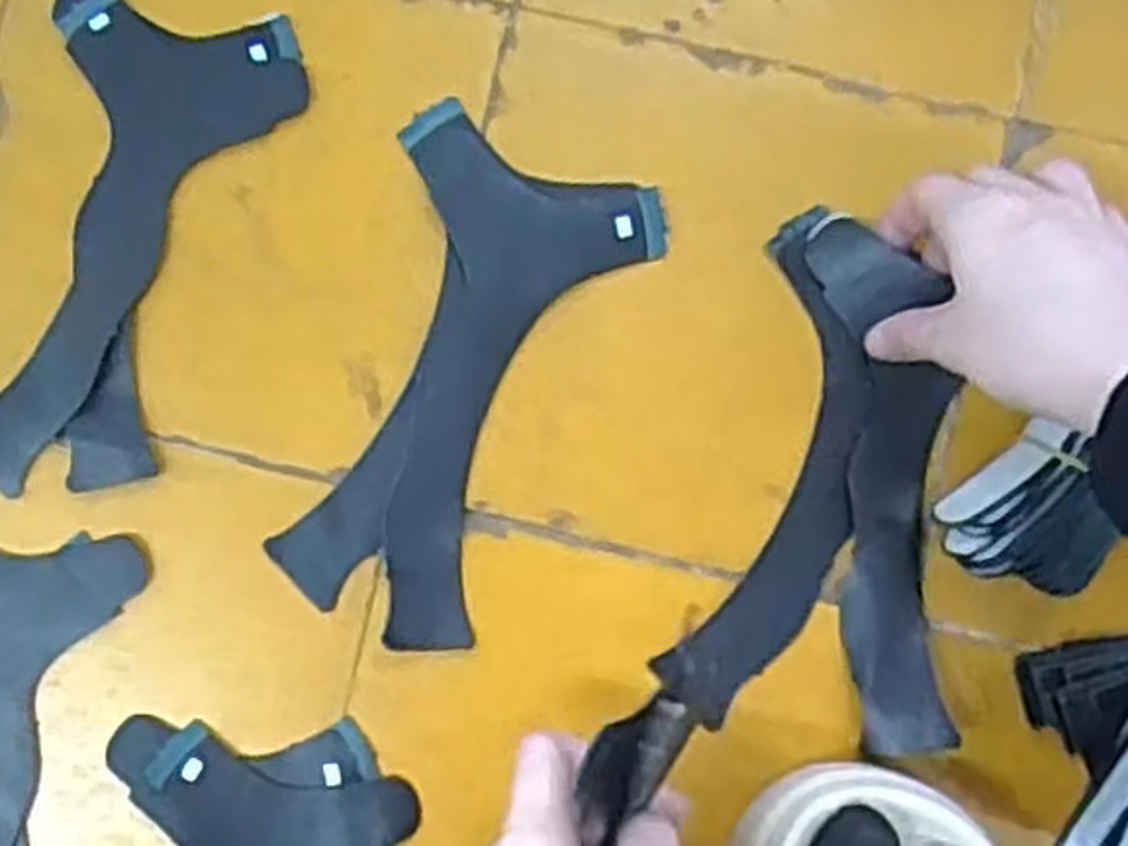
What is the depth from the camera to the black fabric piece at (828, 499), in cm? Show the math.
Edges: (801, 213), (715, 727)
Real size across the line of sight ≈ 19.8 cm
Size in pixels = √((801 − 715)² + (727 − 213)²) = 521 px
Focal length ≈ 1250 px
Distance from the camera = focal length × real size ÷ size in pixels = 1250 × 19.8 ÷ 521 = 47.5 cm
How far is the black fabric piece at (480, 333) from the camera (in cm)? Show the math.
Edges: (596, 184), (389, 649)
Real size across the line of sight ≈ 20.0 cm
Size in pixels = √((596 − 389)² + (649 − 184)²) = 509 px
Distance from the camera = focal length × real size ÷ size in pixels = 1250 × 20.0 ÷ 509 = 49.1 cm
